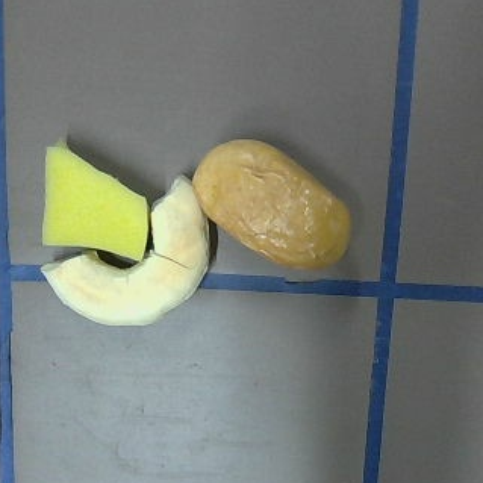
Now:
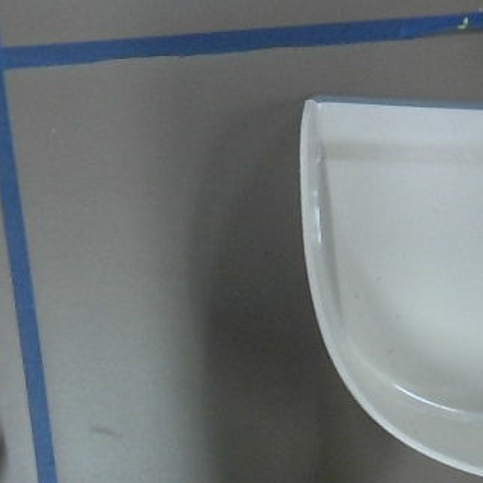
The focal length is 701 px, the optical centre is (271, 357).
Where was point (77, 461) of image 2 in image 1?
[421, 226]
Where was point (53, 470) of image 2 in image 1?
[400, 230]
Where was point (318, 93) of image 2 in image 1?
out of view
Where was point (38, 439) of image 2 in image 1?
[393, 202]
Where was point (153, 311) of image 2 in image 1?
out of view
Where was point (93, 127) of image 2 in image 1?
out of view
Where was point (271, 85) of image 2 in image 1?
out of view
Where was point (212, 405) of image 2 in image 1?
out of view
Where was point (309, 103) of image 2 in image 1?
out of view
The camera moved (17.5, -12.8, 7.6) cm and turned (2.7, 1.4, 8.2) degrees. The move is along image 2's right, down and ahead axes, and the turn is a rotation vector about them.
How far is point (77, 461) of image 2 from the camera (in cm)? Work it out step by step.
Match in image 1: (421, 226)
Lens distortion: small
Without the rotation = (421, 226) rotated by (-2.7, -1.4, -8.2) degrees = (384, 242)
Parallax in x = 384 − 77 = 307 px
Pixels from centre = 384 − 271 = 113 px
Depth = (focal length × move right − pixels from centre × move ahead) ÷ parallax = (701 × 17.5 − 113 × 7.6) ÷ 307 = (12267.5 − 858.8) ÷ 307 = 11408.7 ÷ 307 = 37.2 cm
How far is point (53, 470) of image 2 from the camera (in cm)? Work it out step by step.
Match in image 1: (400, 230)
Lens distortion: small
Without the rotation = (400, 230) rotated by (-2.7, -1.4, -8.2) degrees = (365, 249)
Parallax in x = 365 − 53 = 312 px
Pixels from centre = 365 − 271 = 94 px
Depth = (focal length × move right − pixels from centre × move ahead) ÷ parallax = (701 × 17.5 − 94 × 7.6) ÷ 312 = (12267.5 − 714.4) ÷ 312 = 11553.1 ÷ 312 = 37.0 cm
